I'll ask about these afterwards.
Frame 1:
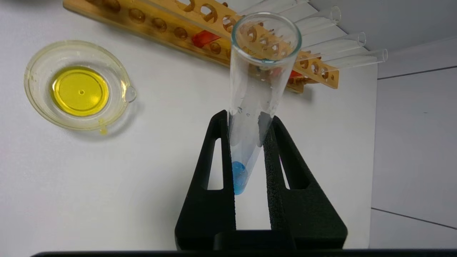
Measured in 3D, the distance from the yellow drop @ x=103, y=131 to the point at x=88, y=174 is 5.2 cm.
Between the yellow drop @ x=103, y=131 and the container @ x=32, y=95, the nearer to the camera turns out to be the container.
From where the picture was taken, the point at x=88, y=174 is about 26.4 cm away.
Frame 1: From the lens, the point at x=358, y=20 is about 56.2 cm away.
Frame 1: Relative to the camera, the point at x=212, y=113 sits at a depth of 36.5 cm.
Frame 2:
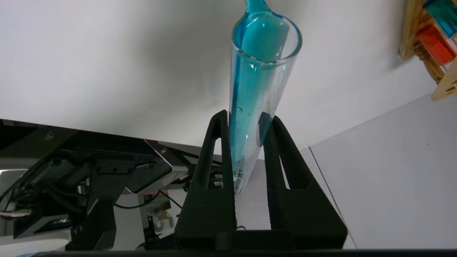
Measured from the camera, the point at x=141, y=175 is 50.2 cm away.
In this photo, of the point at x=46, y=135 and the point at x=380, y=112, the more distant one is the point at x=380, y=112.
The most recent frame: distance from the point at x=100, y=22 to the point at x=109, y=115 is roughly 12.4 cm
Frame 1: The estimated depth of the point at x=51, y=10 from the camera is 24.9 cm.
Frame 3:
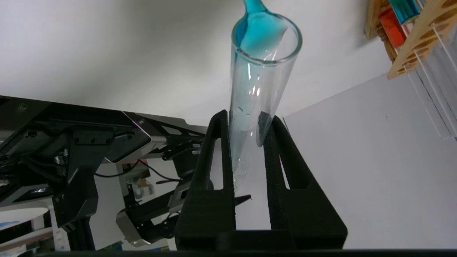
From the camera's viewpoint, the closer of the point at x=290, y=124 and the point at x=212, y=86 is the point at x=212, y=86.
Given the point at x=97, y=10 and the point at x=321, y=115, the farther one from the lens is the point at x=321, y=115.
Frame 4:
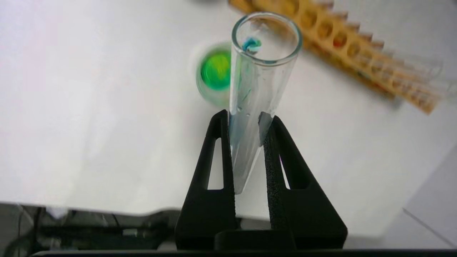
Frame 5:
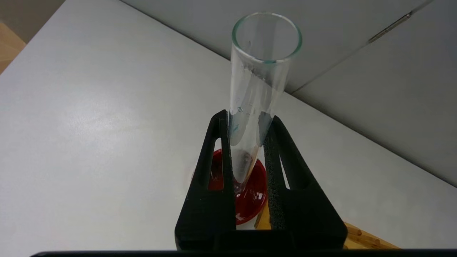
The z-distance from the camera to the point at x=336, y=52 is 28.8 cm.
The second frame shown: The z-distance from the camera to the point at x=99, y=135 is 38.7 cm.
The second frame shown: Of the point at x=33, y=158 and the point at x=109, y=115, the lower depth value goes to the point at x=109, y=115.
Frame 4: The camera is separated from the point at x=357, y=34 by 30.2 cm.
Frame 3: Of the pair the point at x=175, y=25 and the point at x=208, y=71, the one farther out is the point at x=208, y=71.
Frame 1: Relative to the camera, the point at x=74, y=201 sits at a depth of 25.5 cm.
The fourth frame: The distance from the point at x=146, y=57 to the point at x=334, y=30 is 24.9 cm.
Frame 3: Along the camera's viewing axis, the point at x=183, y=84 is 33.6 cm out.
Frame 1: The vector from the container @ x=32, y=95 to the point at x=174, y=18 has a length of 19.0 cm.
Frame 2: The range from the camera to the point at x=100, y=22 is 16.1 cm.
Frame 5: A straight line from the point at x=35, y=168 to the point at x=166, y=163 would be 16.3 cm long.
